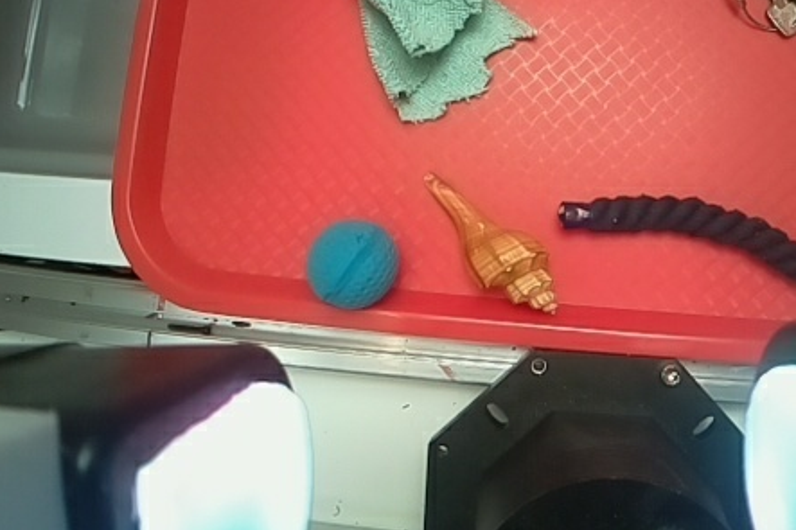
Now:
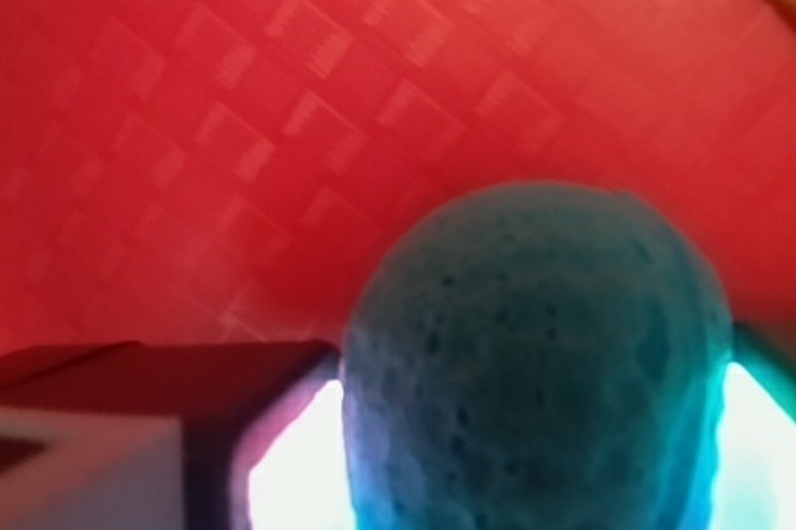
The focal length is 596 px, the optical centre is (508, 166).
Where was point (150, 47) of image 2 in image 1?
[275, 177]
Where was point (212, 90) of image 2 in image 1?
[289, 191]
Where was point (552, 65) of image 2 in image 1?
[375, 199]
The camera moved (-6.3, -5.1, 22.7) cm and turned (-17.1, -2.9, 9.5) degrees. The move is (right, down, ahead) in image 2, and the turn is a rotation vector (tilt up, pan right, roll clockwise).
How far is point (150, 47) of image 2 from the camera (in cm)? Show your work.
Match in image 1: (275, 177)
Lens distortion: too large to triangulate
Estimated depth ≈ 7.9 cm
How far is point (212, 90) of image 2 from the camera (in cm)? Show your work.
Match in image 1: (289, 191)
Lens distortion: small
With the camera's turn undone = (289, 191) rotated by (17.1, 2.9, -9.5) degrees = (310, 46)
Parallax in x = 310 - 212 = 98 px
Pixels from centre = 310 - 508 = -198 px
Depth = (focal length · move right - pixels from centre · move ahead) / parallax = (596 · (-6.3) - (-198) · 22.7) / 98 = (-3754.8 - (-4494.6)) / 98 = 739.8 / 98 = 7.5 cm
